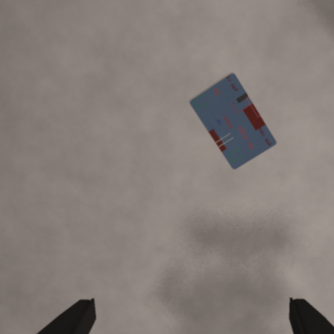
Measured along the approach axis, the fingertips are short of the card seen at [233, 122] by 11.6 inches.
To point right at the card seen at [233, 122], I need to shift 0.9 inches to the right and 1.1 inches up.
